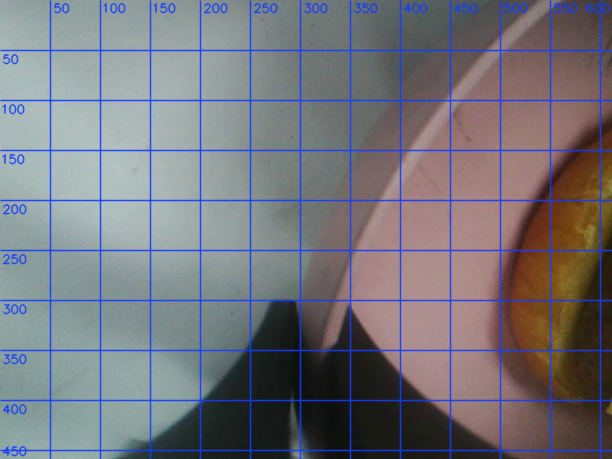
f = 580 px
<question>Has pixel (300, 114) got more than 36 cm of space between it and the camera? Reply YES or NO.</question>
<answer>NO</answer>
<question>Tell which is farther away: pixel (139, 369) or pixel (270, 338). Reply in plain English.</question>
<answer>Pixel (139, 369), by depth.</answer>
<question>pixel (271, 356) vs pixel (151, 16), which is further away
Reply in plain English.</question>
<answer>Farther: pixel (151, 16)</answer>
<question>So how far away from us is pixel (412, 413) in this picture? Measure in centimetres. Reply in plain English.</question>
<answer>It's 7.5 cm away.</answer>
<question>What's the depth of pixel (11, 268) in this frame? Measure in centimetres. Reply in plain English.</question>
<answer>Pixel (11, 268) sits about 21.1 cm away.</answer>
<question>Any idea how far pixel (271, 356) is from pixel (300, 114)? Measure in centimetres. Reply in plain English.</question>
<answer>It comes to 16.4 cm.</answer>
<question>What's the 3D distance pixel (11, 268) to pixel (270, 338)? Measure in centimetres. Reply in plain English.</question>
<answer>Somewhere around 15.1 cm.</answer>
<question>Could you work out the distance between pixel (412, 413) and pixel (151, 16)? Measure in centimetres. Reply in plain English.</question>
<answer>Approximately 17.2 cm.</answer>
